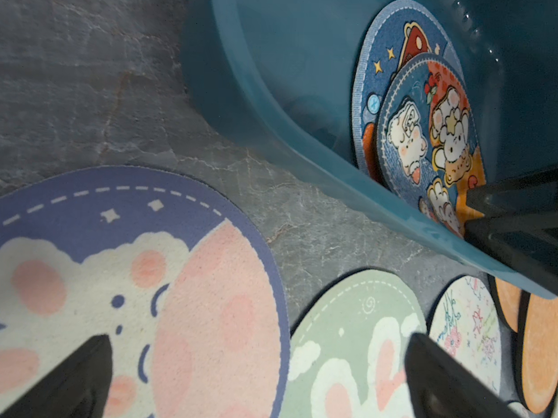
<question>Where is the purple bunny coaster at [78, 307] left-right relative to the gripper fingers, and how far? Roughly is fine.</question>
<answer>69 millimetres left</answer>
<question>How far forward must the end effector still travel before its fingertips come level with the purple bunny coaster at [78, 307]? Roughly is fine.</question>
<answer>25 millimetres</answer>
